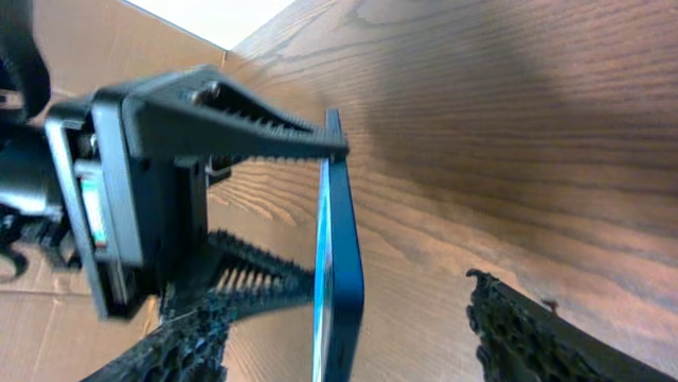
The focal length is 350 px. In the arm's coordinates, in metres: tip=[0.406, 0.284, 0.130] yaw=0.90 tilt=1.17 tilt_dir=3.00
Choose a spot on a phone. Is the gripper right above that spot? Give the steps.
Phone: at (339, 255)
Spot straight below the gripper: (543, 342)
Error right in the picture ~ 0.016 m (measured parallel to the ground, though from here the point appears left of the landing spot)
Error up in the picture ~ 0.011 m
Picture right, in the arm's axes = (cos(yaw), sin(yaw)) = (cos(0.90), sin(0.90)) = (0.622, 0.783)
Picture up, in the arm's axes = (-sin(yaw), cos(yaw)) = (-0.783, 0.622)
Move = error right * picture right + error up * picture up = 0.016 * (0.622, 0.783) + 0.011 * (-0.783, 0.622) = (0.001, 0.019) m
Goal = tip + move = (0.406, 0.284) + (0.001, 0.019) = (0.407, 0.303) m
Distance to move = sqrt(0.001**2 + 0.019**2) = 0.019 m
Lined up (within 0.02 m)? 0.019 < 0.02, so yes
